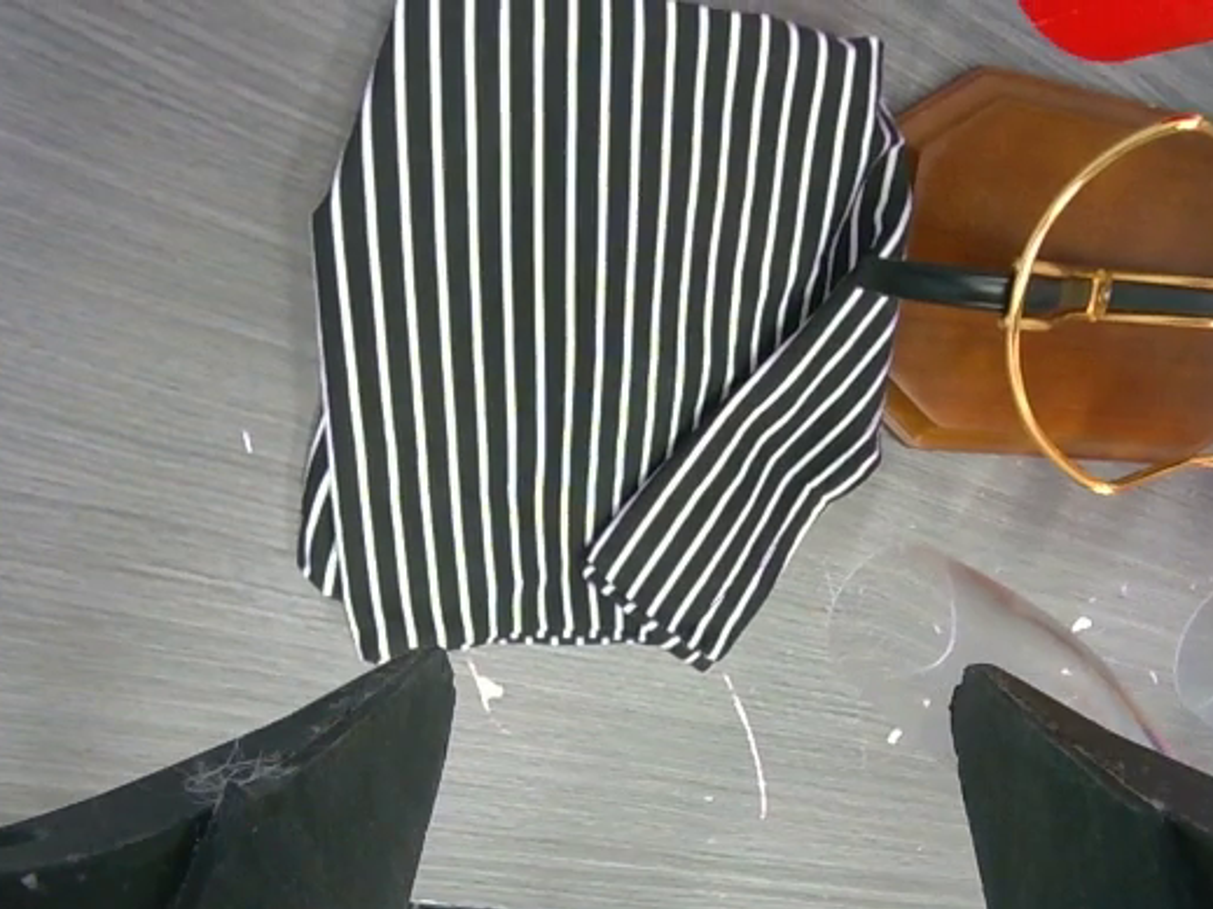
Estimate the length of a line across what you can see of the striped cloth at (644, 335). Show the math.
True size ≈ 18.4 cm
Opposite edges: (318, 321), (888, 347)
Apparent size = √((888 − 318)² + (347 − 321)²) = 571 px
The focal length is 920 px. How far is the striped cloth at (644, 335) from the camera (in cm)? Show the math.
Depth = focal length × true size ÷ apparent size = 920 × 18.4 ÷ 571 = 29.6 cm
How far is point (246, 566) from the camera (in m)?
0.30
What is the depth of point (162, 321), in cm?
27.2
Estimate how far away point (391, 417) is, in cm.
28.5
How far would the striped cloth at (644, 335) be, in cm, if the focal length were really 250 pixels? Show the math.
Depth = focal length × true size ÷ apparent size = 250 × 18.4 ÷ 571 = 8.1 cm
